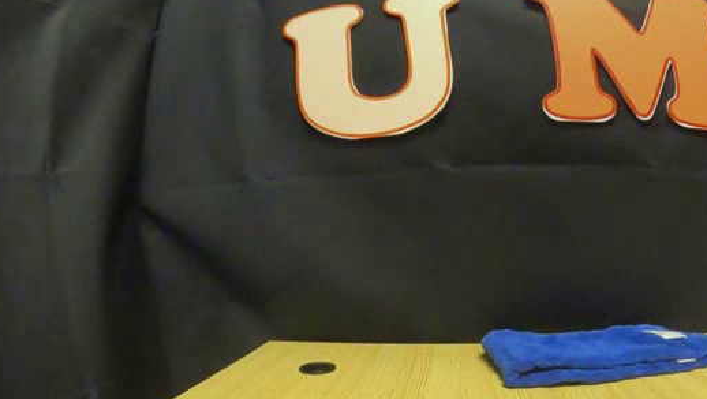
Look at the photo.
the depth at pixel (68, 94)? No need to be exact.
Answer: It's about 62 cm away.
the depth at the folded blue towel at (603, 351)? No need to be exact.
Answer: It's about 49 cm away.
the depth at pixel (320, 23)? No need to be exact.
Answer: It's about 80 cm away.
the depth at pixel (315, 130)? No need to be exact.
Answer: It's about 78 cm away.
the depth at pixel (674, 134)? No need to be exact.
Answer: It's about 58 cm away.
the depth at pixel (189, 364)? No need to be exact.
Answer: It's about 79 cm away.
